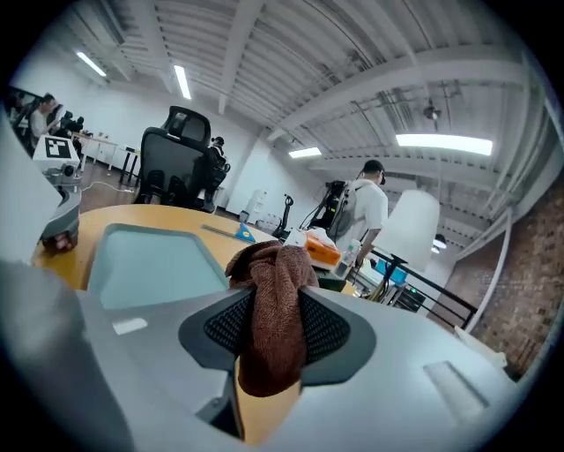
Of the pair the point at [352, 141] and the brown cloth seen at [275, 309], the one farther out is the point at [352, 141].
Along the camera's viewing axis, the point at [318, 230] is 38.7 centimetres out.
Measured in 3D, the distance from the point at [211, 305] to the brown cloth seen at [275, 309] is 4.5 centimetres.
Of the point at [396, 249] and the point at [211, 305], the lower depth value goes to the point at [211, 305].
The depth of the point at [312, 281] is 11.1 centimetres.
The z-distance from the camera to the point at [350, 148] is 282.8 centimetres.
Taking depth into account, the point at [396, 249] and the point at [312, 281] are 29.1 centimetres apart.
